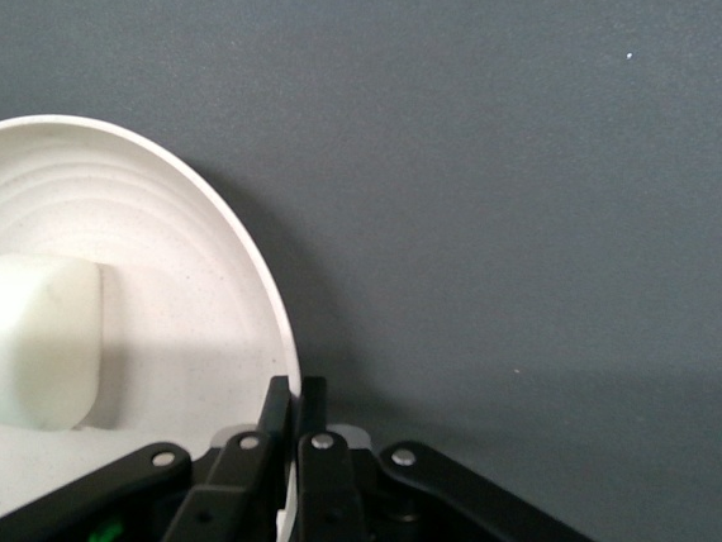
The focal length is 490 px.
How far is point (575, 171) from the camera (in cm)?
15.7
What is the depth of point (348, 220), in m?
0.171
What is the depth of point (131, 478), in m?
0.105
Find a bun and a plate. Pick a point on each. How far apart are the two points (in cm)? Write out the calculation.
Bun: pixel (20, 341), depth ~ 15.0 cm
Plate: pixel (177, 250), depth ~ 17.4 cm
Gap in the image plane ~ 5.0 cm
Depth gap = 17.4 - 15.0 = 2.4 cm
Total distance = sqrt(gap in the image plane**2 + depth gap**2) = sqrt(5.0**2 + 2.4**2) = 5.5 cm
